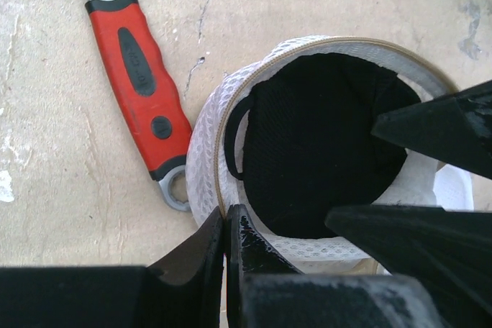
<question>Which direction, left or right, in the image should the red-handled wrench near (139,76) be carried to place it onto the black bra near (319,155)?</question>
<answer>Right.</answer>
<question>If this image were rotated 180 degrees, which side of the black bra near (319,155) would the gripper be on, left or right?</question>
<answer>Right.</answer>
<question>Counting pixel rows from the top of the image, which of the black bra near (319,155) or the red-handled wrench near (139,76) has the higher row index?</question>
<answer>The black bra.</answer>
